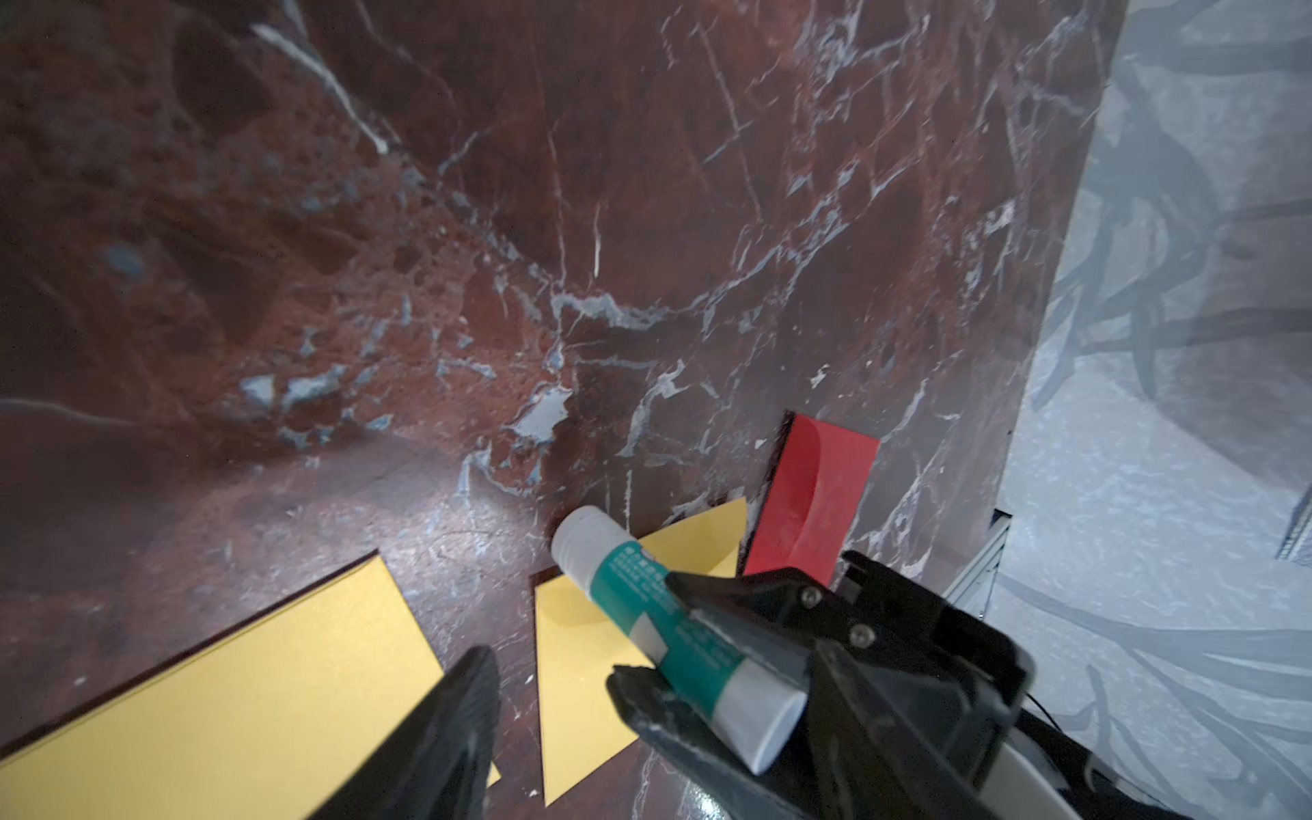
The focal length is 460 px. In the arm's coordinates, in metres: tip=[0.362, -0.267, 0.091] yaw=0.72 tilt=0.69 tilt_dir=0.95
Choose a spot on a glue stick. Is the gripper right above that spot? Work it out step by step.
Glue stick: pixel (663, 618)
Spot straight below the gripper: (507, 511)
Gap right in the picture ≈ 0.022 m
Gap up in the picture ≈ -0.017 m
Picture right, in the arm's axes = (cos(yaw), sin(yaw)) = (cos(0.72), sin(0.72)) = (0.752, 0.659)
Picture up, in the arm's axes = (-sin(yaw), cos(yaw)) = (-0.659, 0.752)
Move = gap right · picture right + gap up · picture up = 0.022 · (0.752, 0.659) + (-0.017) · (-0.659, 0.752) = (0.028, 0.002) m
Goal = tip + move = (0.362, -0.267) + (0.028, 0.002) = (0.390, -0.265) m
Distance to move = √(0.028² + 0.002²) = 0.028 m
Lined up (within 0.02 m)? 0.028 ≥ 0.02, so no
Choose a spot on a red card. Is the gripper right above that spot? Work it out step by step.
Red card: pixel (810, 497)
Spot straight below the gripper: (507, 511)
Gap right in the picture ≈ 0.166 m
Gap up in the picture ≈ -0.049 m (as if seen from straight overhead; perspective puts the point's pixel above the landing spot)
Picture right, in the arm's axes = (cos(yaw), sin(yaw)) = (cos(0.72), sin(0.72)) = (0.752, 0.659)
Picture up, in the arm's axes = (-sin(yaw), cos(yaw)) = (-0.659, 0.752)
Move = gap right · picture right + gap up · picture up = 0.166 · (0.752, 0.659) + (-0.049) · (-0.659, 0.752) = (0.157, 0.073) m
Goal = tip + move = (0.362, -0.267) + (0.157, 0.073) = (0.519, -0.194) m
Distance to move = √(0.157² + 0.073²) = 0.173 m
Lined up (within 0.02 m)? 0.173 ≥ 0.02, so no
